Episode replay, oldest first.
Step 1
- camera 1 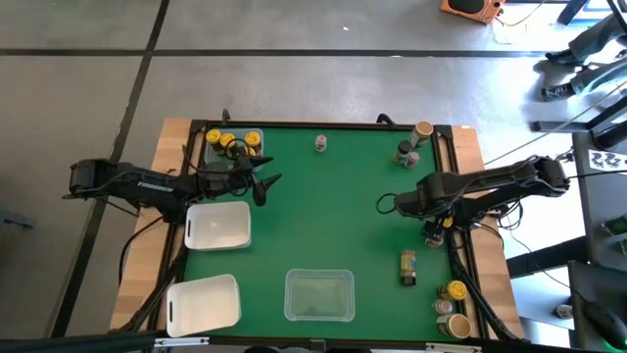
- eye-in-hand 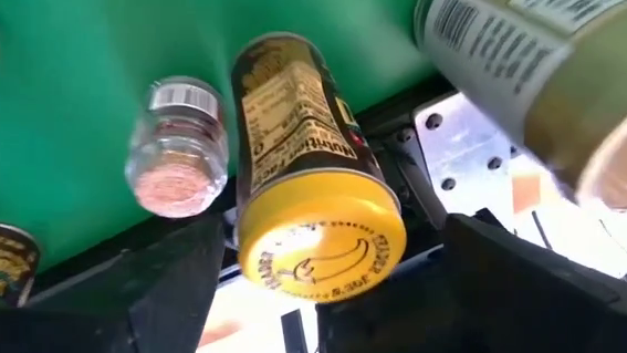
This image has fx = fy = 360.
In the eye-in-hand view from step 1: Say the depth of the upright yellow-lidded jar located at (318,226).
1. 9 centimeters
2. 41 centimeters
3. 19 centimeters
1. 9 centimeters
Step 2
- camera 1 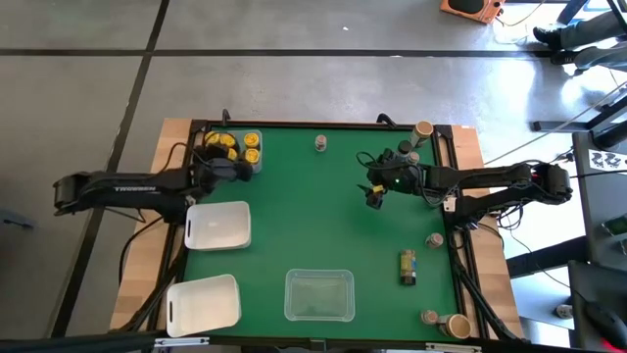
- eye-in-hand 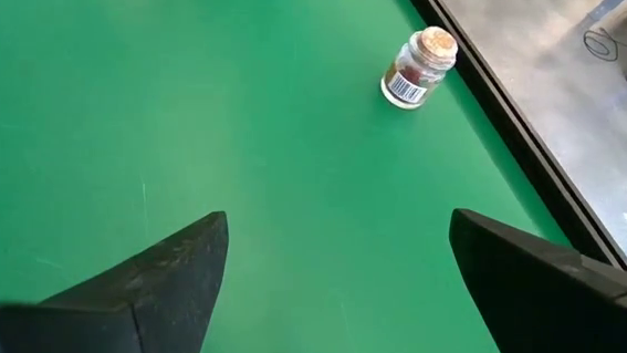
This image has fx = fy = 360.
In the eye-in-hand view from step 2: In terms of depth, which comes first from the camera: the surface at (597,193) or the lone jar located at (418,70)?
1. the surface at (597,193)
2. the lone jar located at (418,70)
2. the lone jar located at (418,70)
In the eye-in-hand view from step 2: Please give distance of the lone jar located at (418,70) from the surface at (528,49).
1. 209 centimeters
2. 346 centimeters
1. 209 centimeters
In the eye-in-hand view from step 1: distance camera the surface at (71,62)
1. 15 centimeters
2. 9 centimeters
1. 15 centimeters
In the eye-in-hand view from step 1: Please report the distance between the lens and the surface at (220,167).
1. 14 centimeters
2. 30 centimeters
1. 14 centimeters
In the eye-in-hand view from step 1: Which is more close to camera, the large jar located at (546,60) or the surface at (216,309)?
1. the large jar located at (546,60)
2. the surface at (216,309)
1. the large jar located at (546,60)
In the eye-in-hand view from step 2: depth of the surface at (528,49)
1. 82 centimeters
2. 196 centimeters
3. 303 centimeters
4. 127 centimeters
2. 196 centimeters
